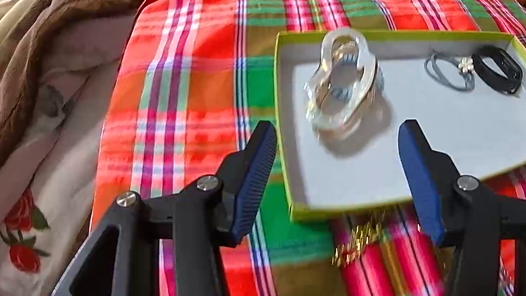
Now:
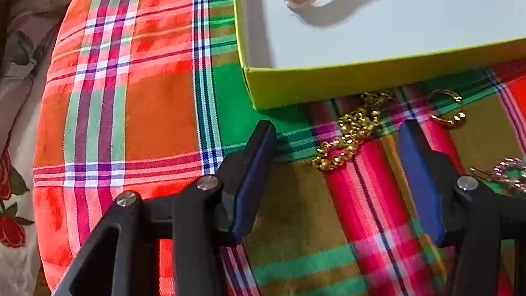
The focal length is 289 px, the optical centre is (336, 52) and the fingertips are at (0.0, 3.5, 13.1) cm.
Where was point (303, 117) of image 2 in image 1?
[326, 227]
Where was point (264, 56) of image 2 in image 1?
[298, 182]
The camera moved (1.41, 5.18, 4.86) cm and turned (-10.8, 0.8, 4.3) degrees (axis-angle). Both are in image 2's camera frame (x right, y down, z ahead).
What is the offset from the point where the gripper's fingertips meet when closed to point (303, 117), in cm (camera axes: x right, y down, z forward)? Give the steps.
Same point in image 1: (326, 227)
Lens distortion: too large to triangulate
Depth by eye ≈ 13.3 cm
Right of the camera = (x - centre x) · depth / focal length = (303 - 336) · 13.3 / 289 = -1.5 cm
Down from the camera = (y - centre y) · depth / focal length = (117 - 52) · 13.3 / 289 = 3.0 cm
From the fingertips = (right, down, depth) - fingertips = (-1.5, 3.0, 13.3) - (0.0, 3.5, 13.1) = (-1.5, -0.5, 0.2) cm
Would the fingertips close on that exact spot? yes
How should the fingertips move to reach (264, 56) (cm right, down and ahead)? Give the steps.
Same point in image 1: (298, 182)
Lens distortion: too large to triangulate
Depth by eye ≈ 14.8 cm
Right of the camera = (x - centre x) · depth / focal length = (264 - 336) · 14.8 / 289 = -3.7 cm
Down from the camera = (y - centre y) · depth / focal length = (56 - 52) · 14.8 / 289 = 0.2 cm
From the fingertips = (right, down, depth) - fingertips = (-3.7, 0.2, 14.8) - (0.0, 3.5, 13.1) = (-3.7, -3.3, 1.7) cm
Would the fingertips close on that exact spot? no
